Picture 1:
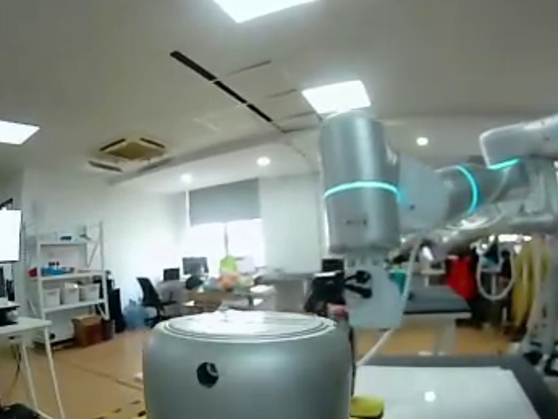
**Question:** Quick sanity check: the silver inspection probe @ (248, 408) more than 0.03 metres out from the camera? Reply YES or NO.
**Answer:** YES

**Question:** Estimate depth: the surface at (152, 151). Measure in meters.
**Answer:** ~4.40 metres

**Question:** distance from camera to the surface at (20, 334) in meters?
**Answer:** ~1.37 metres

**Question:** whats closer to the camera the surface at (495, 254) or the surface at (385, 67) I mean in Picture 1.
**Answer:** the surface at (385, 67)

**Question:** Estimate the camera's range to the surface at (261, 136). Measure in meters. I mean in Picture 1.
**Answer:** ~4.42 metres

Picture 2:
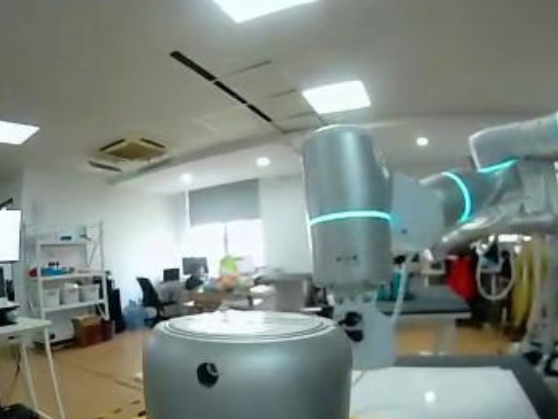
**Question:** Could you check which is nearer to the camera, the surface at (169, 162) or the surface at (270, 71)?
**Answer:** the surface at (270, 71)

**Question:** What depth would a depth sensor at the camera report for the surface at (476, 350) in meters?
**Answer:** ~2.88 metres

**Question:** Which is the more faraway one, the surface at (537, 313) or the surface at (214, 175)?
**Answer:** the surface at (214, 175)

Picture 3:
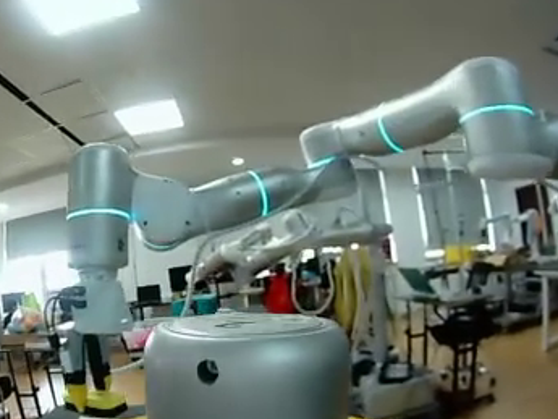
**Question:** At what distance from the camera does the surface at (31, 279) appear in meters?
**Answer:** ~4.30 metres

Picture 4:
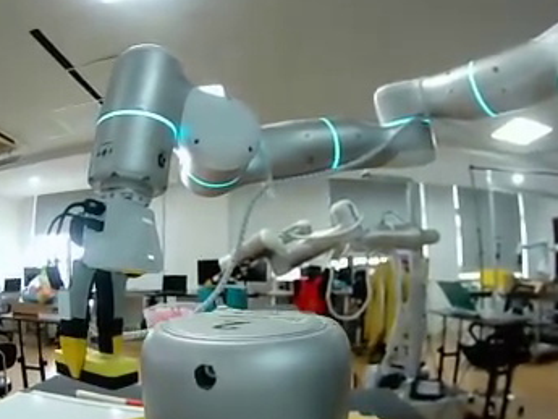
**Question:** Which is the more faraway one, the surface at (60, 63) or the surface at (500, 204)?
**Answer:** the surface at (500, 204)

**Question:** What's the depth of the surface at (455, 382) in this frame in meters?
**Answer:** ~2.00 metres

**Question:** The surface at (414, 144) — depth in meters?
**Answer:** ~0.58 metres

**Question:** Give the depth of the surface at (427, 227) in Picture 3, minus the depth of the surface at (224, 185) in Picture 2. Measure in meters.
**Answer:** -0.89 metres

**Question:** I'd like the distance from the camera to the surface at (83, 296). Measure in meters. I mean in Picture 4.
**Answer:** ~0.31 metres

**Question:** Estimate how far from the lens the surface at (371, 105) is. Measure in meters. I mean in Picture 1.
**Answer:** ~3.65 metres

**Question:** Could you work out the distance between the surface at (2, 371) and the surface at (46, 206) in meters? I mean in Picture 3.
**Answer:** ~2.64 metres

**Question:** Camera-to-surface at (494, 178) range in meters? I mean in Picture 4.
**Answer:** ~4.25 metres

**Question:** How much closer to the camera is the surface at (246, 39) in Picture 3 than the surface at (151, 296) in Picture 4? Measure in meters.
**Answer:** 1.88 metres

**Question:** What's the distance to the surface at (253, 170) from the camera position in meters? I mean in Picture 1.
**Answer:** ~5.53 metres

